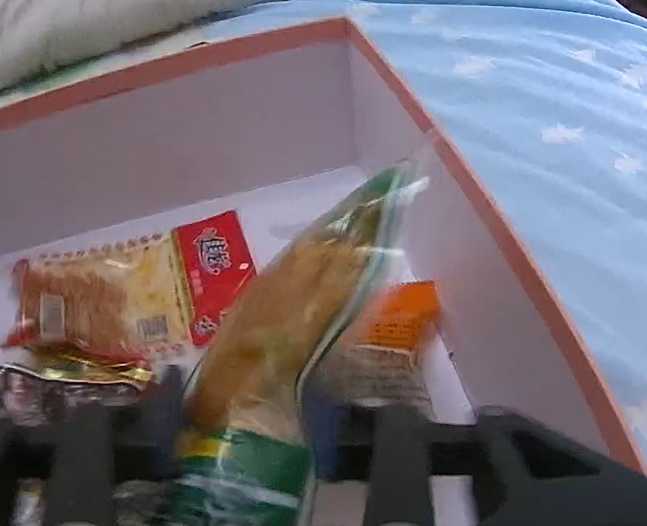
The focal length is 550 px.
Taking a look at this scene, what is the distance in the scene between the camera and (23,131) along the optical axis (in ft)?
0.957

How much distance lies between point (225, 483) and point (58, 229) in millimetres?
303

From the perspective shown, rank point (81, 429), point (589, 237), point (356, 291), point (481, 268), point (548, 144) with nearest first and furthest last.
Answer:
point (81, 429), point (356, 291), point (481, 268), point (589, 237), point (548, 144)

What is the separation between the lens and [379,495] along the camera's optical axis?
6.9cm

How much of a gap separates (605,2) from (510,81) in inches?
9.75

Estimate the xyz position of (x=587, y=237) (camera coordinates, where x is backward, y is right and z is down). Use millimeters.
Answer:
(-333, 175, -16)

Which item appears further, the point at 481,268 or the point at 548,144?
the point at 548,144

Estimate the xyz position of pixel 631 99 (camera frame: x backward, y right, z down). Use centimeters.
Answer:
(-43.4, 29.0, -14.4)

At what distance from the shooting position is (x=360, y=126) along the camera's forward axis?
343mm

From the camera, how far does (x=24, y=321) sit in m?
0.287

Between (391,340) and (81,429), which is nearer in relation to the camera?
(81,429)

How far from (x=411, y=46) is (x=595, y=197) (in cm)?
23.4

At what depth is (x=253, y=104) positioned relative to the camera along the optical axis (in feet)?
1.077

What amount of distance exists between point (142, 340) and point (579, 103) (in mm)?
393

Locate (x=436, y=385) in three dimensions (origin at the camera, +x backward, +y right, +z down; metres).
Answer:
(-0.274, 0.059, 0.062)

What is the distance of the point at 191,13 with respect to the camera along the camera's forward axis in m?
0.533

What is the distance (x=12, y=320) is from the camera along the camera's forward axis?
1.041 feet

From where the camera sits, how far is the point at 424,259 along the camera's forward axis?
0.294 metres

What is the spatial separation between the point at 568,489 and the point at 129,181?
33.2 centimetres

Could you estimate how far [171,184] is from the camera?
0.354 meters

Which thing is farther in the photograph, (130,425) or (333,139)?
(333,139)

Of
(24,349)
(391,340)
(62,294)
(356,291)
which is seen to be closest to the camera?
(356,291)

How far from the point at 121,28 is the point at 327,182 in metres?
0.317
